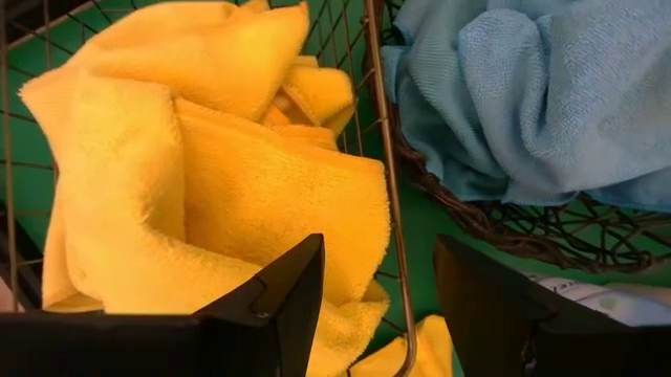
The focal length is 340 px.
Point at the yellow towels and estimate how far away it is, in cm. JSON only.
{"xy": [210, 179], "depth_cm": 15.3}
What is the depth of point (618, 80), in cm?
17.7
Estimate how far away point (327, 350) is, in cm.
16.6
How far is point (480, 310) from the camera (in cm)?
7.3
